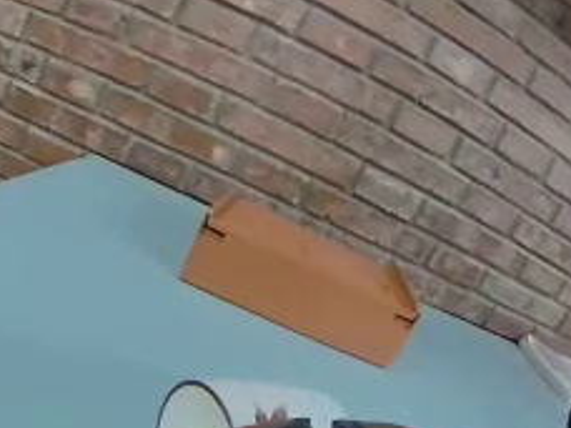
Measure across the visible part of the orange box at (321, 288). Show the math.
Actual span ~ 23.3 cm
Opposite edges: (200, 233), (412, 329)
Apparent span = sqrt((412 - 200)**2 + (329 - 233)**2) = 233 px
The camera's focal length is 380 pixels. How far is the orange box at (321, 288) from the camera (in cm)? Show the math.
Depth = focal length * actual span / apparent span = 380 * 23.3 / 233 = 38.0 cm
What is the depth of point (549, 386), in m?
0.575
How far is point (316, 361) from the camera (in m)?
0.356
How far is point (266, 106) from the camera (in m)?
0.545
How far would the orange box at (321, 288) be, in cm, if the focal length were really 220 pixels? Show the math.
Depth = focal length * actual span / apparent span = 220 * 23.3 / 233 = 22.0 cm
